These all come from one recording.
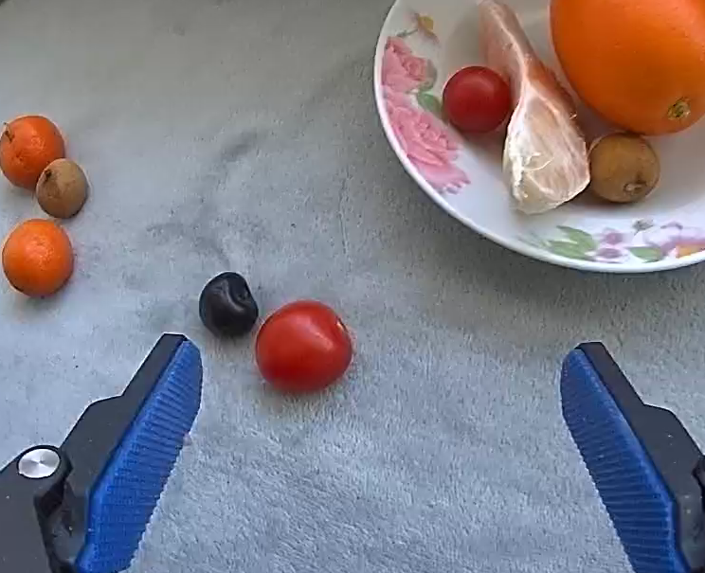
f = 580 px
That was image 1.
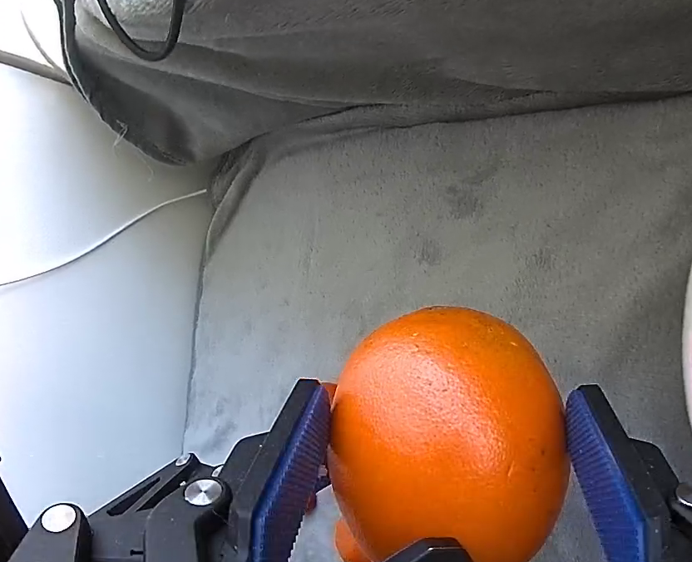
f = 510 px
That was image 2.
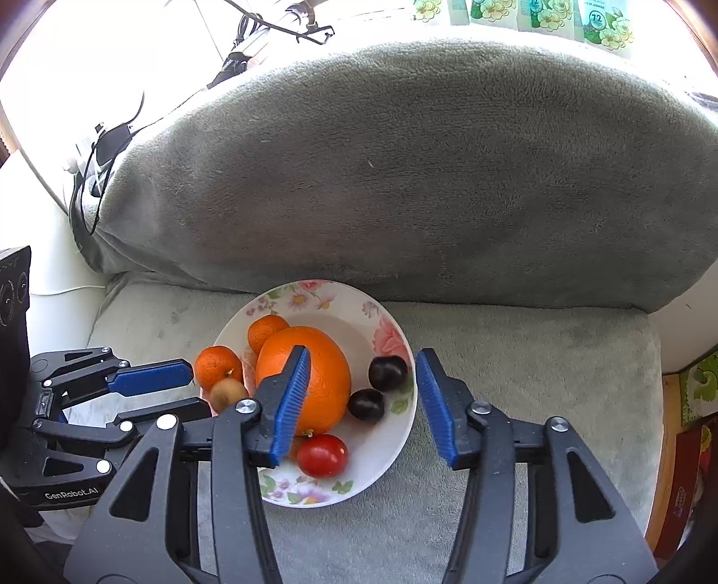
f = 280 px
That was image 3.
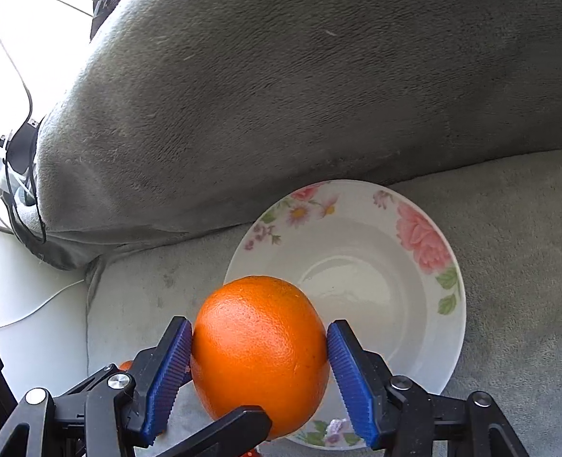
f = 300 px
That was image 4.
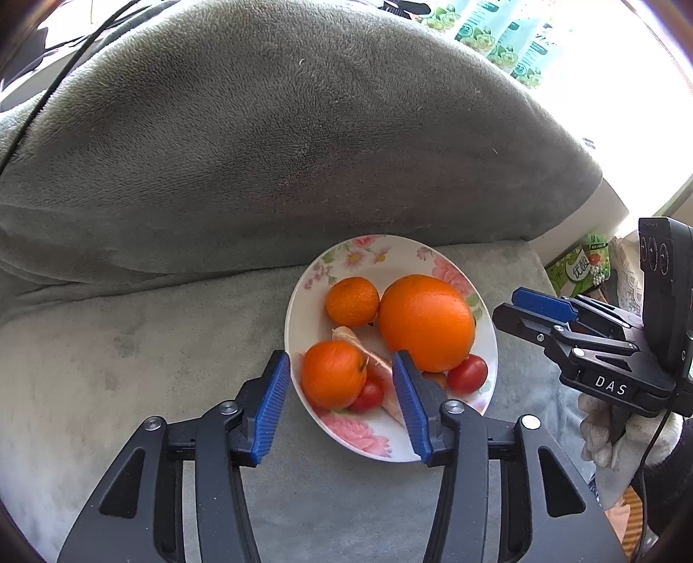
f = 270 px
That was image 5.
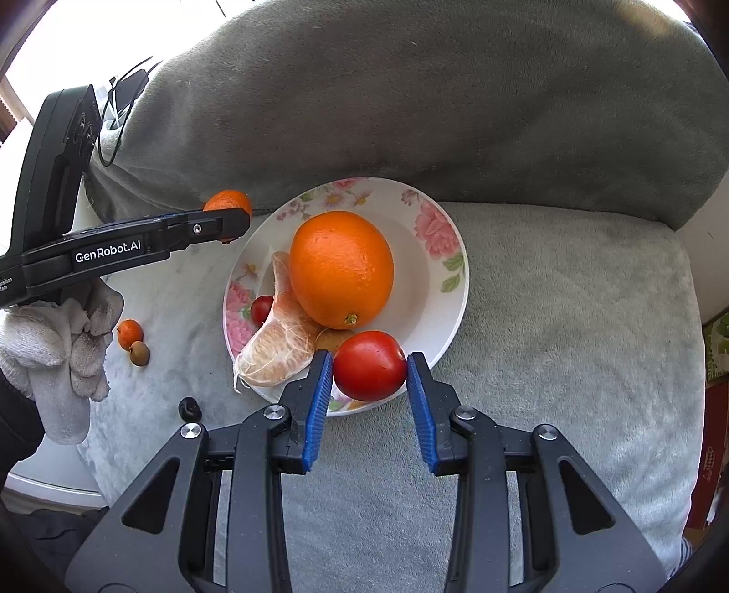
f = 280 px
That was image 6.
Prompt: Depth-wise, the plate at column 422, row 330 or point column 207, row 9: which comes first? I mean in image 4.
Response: point column 207, row 9

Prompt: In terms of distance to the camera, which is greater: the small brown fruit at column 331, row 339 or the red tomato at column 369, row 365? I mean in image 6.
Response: small brown fruit

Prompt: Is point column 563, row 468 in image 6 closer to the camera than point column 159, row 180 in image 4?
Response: Yes.

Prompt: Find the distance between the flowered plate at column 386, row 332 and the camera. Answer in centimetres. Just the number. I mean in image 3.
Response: 19

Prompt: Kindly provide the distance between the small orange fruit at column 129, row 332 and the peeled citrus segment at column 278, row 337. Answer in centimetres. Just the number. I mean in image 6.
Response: 26

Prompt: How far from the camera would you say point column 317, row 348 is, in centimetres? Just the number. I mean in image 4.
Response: 11

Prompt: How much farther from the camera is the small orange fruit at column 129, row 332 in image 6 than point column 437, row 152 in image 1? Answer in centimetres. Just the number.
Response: 5

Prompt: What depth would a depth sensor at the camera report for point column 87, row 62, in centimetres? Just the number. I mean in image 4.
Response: 10

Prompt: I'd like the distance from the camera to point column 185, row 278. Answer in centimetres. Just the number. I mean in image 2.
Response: 48

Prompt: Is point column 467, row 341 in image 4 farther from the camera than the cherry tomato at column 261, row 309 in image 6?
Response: No.

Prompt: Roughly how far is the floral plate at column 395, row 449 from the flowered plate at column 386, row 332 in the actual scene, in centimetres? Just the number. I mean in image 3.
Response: 8

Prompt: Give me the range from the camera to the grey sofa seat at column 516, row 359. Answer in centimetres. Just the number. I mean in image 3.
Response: 18

